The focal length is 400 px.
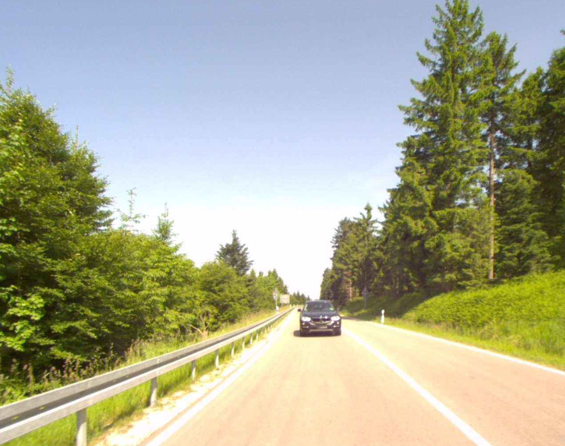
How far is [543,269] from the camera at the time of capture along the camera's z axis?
71.5 ft

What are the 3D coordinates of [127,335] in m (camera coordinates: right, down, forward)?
(-5.56, 4.16, 15.05)

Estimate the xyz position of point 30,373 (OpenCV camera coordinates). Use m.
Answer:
(-7.58, 4.62, 12.75)

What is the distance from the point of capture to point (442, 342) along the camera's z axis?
50.2ft

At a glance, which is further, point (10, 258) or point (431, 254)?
point (431, 254)

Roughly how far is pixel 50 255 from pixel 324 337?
36.7 ft

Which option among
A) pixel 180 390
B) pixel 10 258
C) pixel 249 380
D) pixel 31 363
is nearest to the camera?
pixel 180 390

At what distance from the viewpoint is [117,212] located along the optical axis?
1689 cm

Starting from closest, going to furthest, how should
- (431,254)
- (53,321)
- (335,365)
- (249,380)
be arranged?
1. (249,380)
2. (335,365)
3. (53,321)
4. (431,254)

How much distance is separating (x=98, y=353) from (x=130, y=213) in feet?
18.2

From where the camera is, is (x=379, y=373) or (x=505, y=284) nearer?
(x=379, y=373)

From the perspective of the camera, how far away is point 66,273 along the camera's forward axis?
37.1 ft

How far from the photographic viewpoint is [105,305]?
1510 centimetres

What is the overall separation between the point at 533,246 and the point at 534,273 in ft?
7.38

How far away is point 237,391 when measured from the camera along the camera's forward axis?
756 centimetres

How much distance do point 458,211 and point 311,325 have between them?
690 inches

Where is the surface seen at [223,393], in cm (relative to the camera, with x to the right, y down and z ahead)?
(-111, 325, 747)

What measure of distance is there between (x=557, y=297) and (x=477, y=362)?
8.94m

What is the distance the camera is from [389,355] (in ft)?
38.0

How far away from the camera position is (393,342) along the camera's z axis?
15.4 metres

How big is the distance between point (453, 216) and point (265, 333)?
17551mm

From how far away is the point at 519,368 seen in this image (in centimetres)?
890

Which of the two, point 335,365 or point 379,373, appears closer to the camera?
point 379,373
